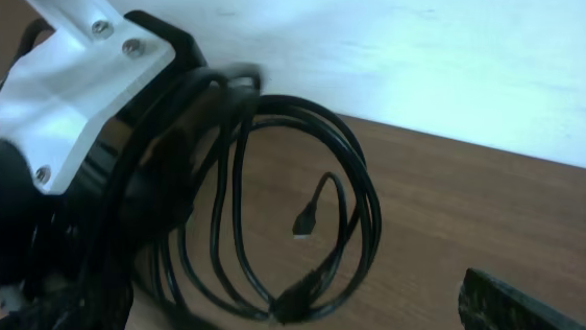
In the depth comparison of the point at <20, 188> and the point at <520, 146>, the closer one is the point at <20, 188>.
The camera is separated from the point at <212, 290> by 453 mm.
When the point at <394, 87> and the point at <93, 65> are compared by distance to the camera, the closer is the point at <93, 65>.
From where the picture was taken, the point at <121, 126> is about 146 mm away.
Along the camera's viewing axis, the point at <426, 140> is 493 mm out.
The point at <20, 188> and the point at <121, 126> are 42 mm apart.
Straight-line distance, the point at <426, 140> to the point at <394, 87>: 100 mm.
